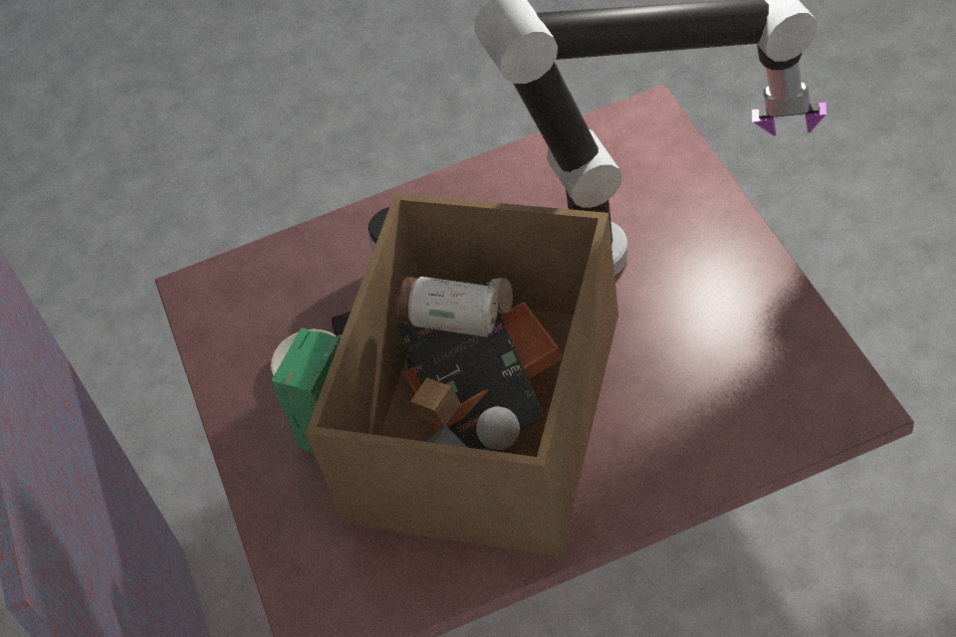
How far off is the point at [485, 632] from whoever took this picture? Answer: 2.63 m
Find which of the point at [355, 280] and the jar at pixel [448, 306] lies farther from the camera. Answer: The point at [355, 280]
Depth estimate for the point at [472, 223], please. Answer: 1.99 m
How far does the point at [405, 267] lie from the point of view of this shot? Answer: 2.04 m
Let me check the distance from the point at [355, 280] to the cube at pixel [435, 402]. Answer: 0.41 m
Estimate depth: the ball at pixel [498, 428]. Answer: 1.86 m
